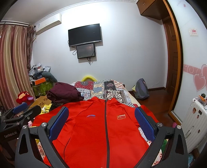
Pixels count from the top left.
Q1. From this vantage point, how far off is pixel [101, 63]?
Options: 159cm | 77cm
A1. 159cm

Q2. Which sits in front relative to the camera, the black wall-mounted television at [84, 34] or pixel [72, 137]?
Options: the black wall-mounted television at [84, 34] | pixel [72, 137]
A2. pixel [72, 137]

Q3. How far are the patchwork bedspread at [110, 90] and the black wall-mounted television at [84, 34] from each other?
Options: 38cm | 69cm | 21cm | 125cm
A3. 125cm

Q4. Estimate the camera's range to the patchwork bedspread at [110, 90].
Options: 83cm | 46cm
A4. 83cm

